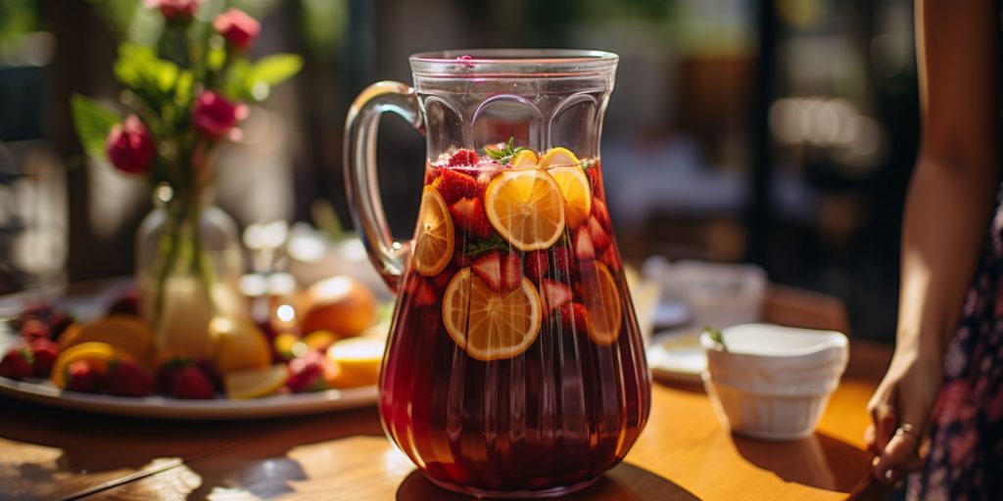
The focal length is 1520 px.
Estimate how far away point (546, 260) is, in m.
0.919
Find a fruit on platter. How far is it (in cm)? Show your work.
Location: (337, 306)
Edges: (298, 309), (375, 304)
Apparent size = sqrt((375 - 298)^2 + (309 - 304)^2) = 77 px
Actual size ≈ 6.6 cm
Distance = focal length * actual size / apparent size = 1520 * 6.6 / 77 = 130.3 cm
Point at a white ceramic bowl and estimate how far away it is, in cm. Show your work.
Location: (774, 378)
Edges: (706, 387), (845, 367)
Apparent size = sqrt((845 - 706)^2 + (387 - 367)^2) = 140 px
Actual size ≈ 9.8 cm
Distance = focal length * actual size / apparent size = 1520 * 9.8 / 140 = 106.4 cm
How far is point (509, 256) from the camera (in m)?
0.915
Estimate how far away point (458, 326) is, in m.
0.919
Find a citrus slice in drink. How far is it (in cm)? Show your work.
Location: (491, 317)
Edges: (443, 301), (539, 333)
Apparent size = sqrt((539 - 443)^2 + (333 - 301)^2) = 101 px
Actual size ≈ 6.1 cm
Distance = focal length * actual size / apparent size = 1520 * 6.1 / 101 = 91.8 cm
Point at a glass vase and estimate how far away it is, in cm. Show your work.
Location: (188, 269)
Edges: (185, 194), (188, 356)
Apparent size = sqrt((188 - 185)^2 + (356 - 194)^2) = 162 px
Actual size ≈ 13.8 cm
Distance = focal length * actual size / apparent size = 1520 * 13.8 / 162 = 129.5 cm
